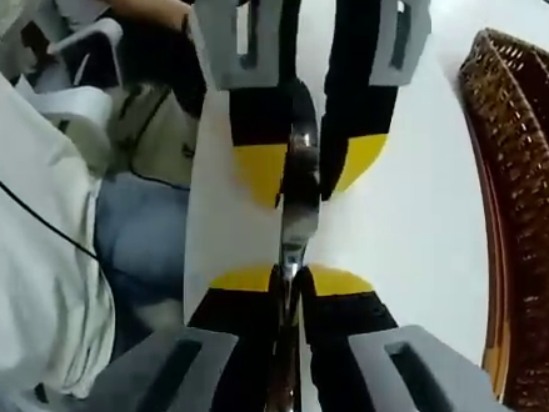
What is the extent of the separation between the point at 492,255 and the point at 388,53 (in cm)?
14.2

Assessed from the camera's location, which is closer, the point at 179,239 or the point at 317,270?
the point at 317,270

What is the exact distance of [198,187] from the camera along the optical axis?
0.146 meters

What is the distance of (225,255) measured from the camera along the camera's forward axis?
0.440 ft

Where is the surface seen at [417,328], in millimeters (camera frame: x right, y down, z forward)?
(40, 38, 64)

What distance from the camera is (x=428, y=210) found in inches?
5.47

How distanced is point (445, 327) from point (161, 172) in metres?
0.973

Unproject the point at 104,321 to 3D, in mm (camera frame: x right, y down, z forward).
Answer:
(-240, 181, 297)

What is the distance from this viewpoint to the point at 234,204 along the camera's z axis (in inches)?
5.62

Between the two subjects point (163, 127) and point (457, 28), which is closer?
point (457, 28)

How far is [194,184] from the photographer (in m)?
0.146

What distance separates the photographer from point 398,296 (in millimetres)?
125

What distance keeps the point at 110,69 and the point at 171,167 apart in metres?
0.458

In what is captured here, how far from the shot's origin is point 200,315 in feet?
0.249

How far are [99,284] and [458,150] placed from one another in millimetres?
426

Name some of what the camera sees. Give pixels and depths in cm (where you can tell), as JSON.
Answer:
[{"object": "slim shiny metal utensil", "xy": [297, 219], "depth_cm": 12.8}, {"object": "basket", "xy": [547, 211]}]

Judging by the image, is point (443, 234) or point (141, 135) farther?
point (141, 135)

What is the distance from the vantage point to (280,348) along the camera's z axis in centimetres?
11.7
